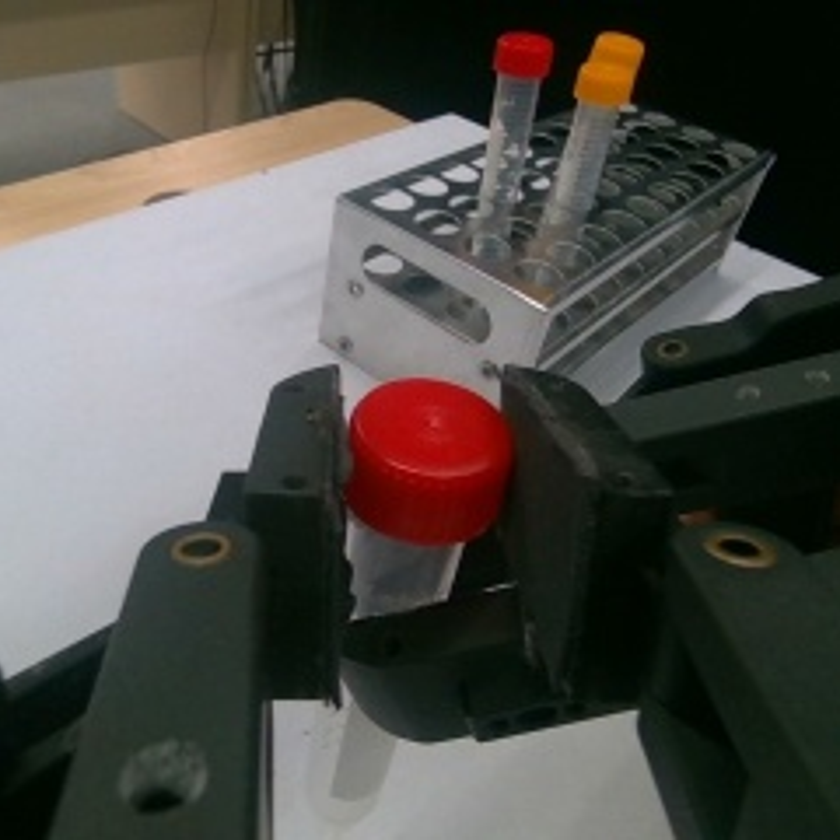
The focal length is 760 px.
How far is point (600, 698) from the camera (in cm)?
8.1
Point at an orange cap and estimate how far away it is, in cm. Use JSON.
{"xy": [607, 71], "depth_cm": 29.2}
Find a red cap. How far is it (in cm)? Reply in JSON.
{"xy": [428, 432], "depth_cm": 9.9}
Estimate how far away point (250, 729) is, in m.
0.050
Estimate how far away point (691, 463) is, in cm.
11.7
